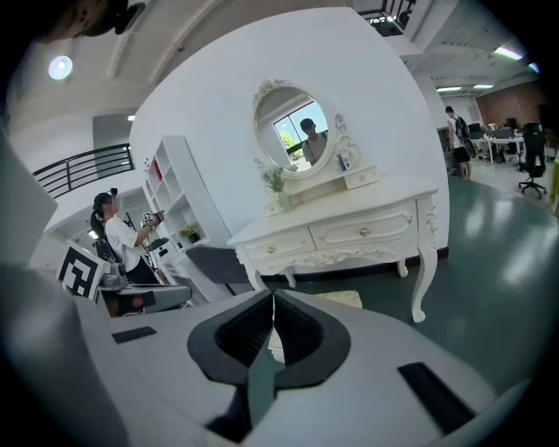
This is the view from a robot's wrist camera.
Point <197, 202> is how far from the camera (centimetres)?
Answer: approximately 111.3 cm
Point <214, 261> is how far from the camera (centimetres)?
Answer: approximately 81.3 cm
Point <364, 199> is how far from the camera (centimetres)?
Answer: approximately 42.8 cm
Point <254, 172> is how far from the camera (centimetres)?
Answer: approximately 92.5 cm
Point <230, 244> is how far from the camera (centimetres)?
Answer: approximately 71.6 cm
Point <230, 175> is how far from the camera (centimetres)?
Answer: approximately 102.5 cm
